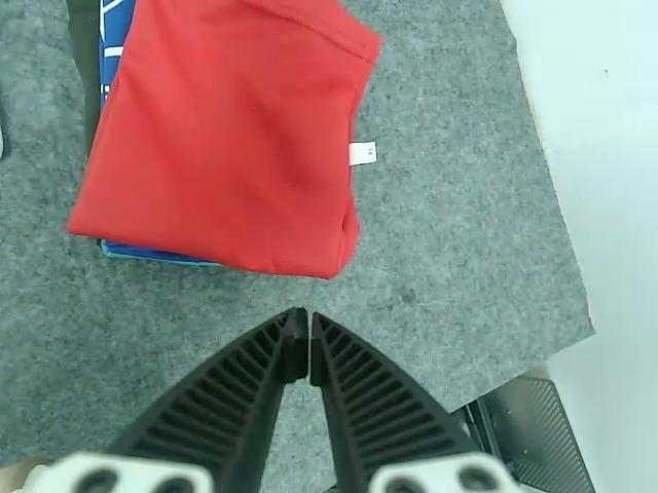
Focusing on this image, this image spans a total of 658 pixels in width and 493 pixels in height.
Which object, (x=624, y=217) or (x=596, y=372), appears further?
(x=596, y=372)

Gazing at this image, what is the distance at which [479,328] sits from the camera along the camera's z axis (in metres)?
0.408

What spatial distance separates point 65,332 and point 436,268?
0.273 meters

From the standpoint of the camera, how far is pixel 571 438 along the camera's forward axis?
0.939 metres

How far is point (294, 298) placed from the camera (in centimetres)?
33.4

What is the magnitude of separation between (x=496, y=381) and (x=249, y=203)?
281mm

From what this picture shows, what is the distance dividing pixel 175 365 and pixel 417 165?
0.246 meters

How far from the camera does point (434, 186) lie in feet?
1.316

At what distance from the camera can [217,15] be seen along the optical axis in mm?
257

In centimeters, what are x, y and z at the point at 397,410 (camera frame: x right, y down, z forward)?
(1.1, 3.2, 9.1)

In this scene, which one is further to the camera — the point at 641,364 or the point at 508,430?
the point at 508,430

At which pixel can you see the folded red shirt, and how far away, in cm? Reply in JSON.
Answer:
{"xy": [226, 134], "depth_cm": 25.5}

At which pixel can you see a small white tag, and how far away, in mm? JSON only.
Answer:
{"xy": [363, 155], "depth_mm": 274}

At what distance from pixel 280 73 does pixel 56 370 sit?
0.696 feet

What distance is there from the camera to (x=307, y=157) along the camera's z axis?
0.265m

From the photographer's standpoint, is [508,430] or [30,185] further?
[508,430]

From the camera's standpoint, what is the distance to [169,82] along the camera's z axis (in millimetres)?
251

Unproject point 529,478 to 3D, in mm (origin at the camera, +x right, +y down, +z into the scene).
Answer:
(463, 560, 1126)

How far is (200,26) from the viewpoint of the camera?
0.255 meters
